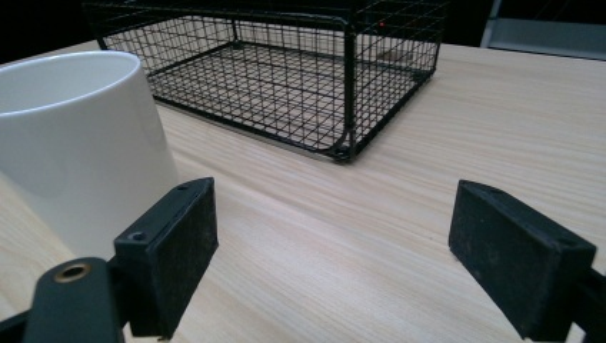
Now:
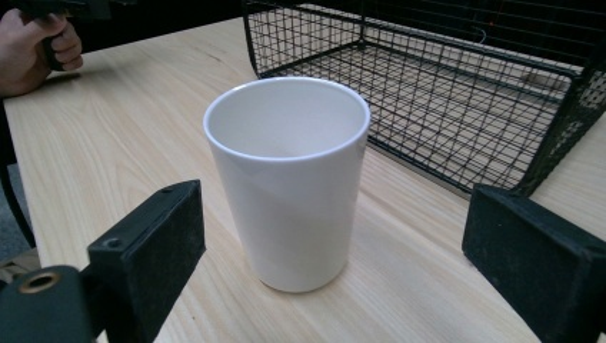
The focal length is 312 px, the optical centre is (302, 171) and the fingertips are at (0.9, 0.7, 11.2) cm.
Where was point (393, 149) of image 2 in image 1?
[250, 127]
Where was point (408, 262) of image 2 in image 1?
[255, 223]
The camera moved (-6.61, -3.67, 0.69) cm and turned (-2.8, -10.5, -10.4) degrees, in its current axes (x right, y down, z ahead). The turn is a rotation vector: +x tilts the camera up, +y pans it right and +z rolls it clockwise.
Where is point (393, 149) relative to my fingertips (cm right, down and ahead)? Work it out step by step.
Match in image 1: (250, 127)
Lens distortion: small
With the camera's turn undone = (250, 127) rotated by (2.8, 10.5, 10.4) degrees = (317, 108)
Shift in x = 317 − 393 = -76 px
Pixels from centre = 317 − 302 = 15 px
Depth = (focal length × move right − pixels from centre × move ahead) / shift = (312 × (-6.61) − 15 × 0.69) / (-76) = (-2062.32 − 10.35) / (-76) = -2072.67 / (-76) = 27.3 cm
Right of the camera = (x − centre x) × depth / focal length = (393 − 302) × 27.3 / 312 = 8.0 cm
Down from the camera = (y − centre y) × depth / focal length = (149 − 171) × 27.3 / 312 = -1.9 cm
From the fingertips = (right, down, depth) − fingertips = (8.0, -1.9, 27.3) − (0.9, 0.7, 11.2) = (7.1, -2.6, 16.1) cm
Would the fingertips close on that exact spot? no
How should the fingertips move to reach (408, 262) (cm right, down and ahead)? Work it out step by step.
Match in image 1: (255, 223)
Lens distortion: small
With the camera's turn undone = (255, 223) rotated by (2.8, 10.5, 10.4) degrees = (305, 203)
Shift in x = 305 − 408 = -103 px
Pixels from centre = 305 − 302 = 3 px
Depth = (focal length × move right − pixels from centre × move ahead) / shift = (312 × (-6.61) − 3 × 0.69) / (-103) = (-2062.32 − 2.07) / (-103) = -2064.39 / (-103) = 20.0 cm
Right of the camera = (x − centre x) × depth / focal length = (408 − 302) × 20.0 / 312 = 6.8 cm
Down from the camera = (y − centre y) × depth / focal length = (262 − 171) × 20.0 / 312 = 5.8 cm
From the fingertips = (right, down, depth) − fingertips = (6.8, 5.8, 20.0) − (0.9, 0.7, 11.2) = (5.9, 5.1, 8.8) cm
Would the fingertips close on that exact spot? no
